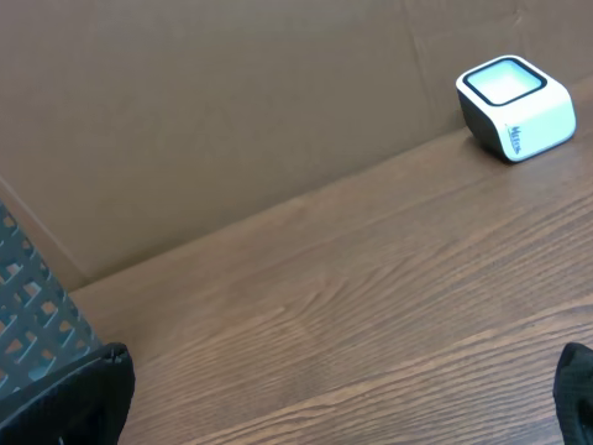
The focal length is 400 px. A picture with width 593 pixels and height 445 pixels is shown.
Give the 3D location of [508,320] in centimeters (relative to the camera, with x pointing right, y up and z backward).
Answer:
(15.4, -7.2, -27.7)

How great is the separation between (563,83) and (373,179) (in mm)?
319

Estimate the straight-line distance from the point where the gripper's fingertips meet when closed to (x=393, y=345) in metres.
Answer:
0.232

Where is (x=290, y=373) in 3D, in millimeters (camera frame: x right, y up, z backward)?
(-4, -125, -333)

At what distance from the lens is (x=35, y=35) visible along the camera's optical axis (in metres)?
0.569

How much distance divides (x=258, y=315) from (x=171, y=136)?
0.339 m

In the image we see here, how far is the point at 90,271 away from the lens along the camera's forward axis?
0.753m

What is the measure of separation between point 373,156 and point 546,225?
0.320m

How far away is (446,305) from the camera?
0.317 metres

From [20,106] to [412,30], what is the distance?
0.568 metres

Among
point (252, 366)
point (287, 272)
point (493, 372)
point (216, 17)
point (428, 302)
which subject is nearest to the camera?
point (493, 372)

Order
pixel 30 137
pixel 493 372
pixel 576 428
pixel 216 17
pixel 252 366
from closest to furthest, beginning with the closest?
1. pixel 576 428
2. pixel 493 372
3. pixel 252 366
4. pixel 216 17
5. pixel 30 137

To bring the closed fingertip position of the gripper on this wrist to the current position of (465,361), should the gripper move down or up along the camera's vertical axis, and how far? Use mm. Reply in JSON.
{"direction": "down", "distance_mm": 63}

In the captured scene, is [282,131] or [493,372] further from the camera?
[282,131]

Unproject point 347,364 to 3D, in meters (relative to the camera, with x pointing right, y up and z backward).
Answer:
(0.041, -0.112, -0.314)

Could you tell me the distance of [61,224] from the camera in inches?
27.92

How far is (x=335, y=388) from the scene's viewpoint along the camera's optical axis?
300mm

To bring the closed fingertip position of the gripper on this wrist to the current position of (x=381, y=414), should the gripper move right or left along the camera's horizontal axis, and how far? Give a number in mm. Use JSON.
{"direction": "right", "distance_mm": 49}

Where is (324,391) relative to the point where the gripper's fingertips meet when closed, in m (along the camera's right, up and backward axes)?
(0.013, -0.094, -0.208)

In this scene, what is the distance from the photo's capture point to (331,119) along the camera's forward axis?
599 millimetres

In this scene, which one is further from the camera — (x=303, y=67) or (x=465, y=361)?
(x=303, y=67)

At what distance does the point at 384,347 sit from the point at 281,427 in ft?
0.317

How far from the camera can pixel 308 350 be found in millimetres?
347

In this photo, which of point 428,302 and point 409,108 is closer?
point 428,302

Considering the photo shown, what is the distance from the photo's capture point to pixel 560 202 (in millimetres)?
356

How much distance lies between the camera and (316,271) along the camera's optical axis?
1.448 feet

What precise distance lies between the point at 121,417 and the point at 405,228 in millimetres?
376
